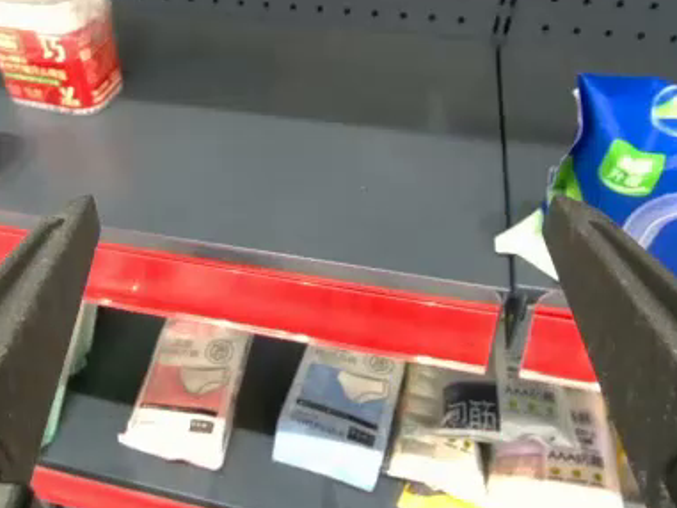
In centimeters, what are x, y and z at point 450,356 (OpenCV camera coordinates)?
(5.7, 5.2, 31.1)

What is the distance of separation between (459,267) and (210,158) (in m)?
0.164

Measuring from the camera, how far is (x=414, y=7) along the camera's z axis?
49.5 cm

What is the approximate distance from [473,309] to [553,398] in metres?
0.365

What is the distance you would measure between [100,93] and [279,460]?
0.434 metres

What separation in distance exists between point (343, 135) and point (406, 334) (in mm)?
144

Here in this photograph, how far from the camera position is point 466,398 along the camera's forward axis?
2.055 ft

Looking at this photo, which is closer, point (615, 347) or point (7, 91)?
point (615, 347)

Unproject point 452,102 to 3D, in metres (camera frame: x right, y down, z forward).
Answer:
(0.079, -0.108, 0.421)

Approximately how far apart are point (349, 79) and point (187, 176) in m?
0.158

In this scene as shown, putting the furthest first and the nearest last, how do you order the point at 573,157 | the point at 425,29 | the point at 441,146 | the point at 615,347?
the point at 425,29
the point at 441,146
the point at 573,157
the point at 615,347

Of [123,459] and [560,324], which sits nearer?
[560,324]

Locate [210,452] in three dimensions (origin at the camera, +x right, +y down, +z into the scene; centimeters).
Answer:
(-13.9, 21.4, 62.6)

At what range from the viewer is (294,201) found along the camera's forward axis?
33.4 centimetres

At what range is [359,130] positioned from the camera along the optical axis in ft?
1.273

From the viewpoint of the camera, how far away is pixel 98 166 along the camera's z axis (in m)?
0.352

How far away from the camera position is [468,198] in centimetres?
34.4

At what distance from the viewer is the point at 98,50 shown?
0.384 metres

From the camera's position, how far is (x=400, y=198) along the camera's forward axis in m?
0.341

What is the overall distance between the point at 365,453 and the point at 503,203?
0.366m

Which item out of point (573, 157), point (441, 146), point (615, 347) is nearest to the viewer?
point (615, 347)

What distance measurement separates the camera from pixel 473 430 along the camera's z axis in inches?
23.97

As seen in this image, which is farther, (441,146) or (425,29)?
(425,29)
